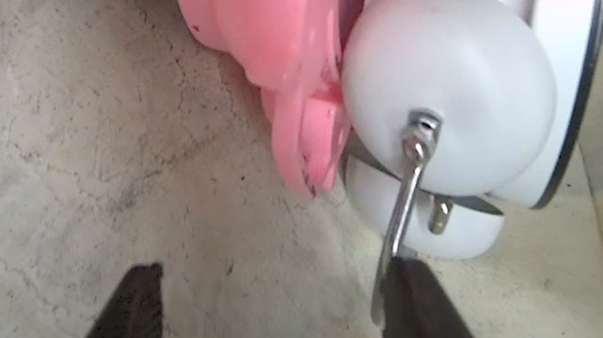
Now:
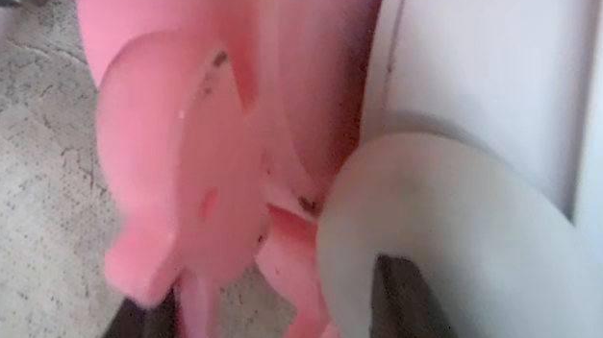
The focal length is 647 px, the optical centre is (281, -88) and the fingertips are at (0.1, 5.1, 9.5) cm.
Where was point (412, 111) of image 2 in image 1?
out of view
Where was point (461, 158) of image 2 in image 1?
out of view
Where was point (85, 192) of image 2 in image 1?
[140, 25]
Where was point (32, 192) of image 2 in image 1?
[103, 18]
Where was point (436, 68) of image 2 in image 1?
out of view
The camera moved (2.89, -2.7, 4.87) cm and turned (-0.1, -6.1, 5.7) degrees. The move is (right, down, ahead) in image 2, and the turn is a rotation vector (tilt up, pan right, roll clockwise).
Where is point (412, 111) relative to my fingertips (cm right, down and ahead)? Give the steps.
Match in image 1: out of view, so can't triangulate
Estimated depth ≈ 11.3 cm
Right of the camera ≈ 2.3 cm
Down from the camera ≈ 3.2 cm
Offset = (right, down, depth) − fingertips = (2.3, 3.2, 11.3) − (0.1, 5.1, 9.5) = (2.2, -1.9, 1.8) cm
Would the fingertips close on that exact spot? no
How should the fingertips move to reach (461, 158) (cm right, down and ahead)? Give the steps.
Match in image 1: out of view, so can't triangulate
Estimated depth ≈ 10.0 cm
Right of the camera ≈ 2.8 cm
Down from the camera ≈ 3.5 cm
Offset = (right, down, depth) − fingertips = (2.8, 3.5, 10.0) − (0.1, 5.1, 9.5) = (2.7, -1.6, 0.5) cm
Would the fingertips close on that exact spot? maybe
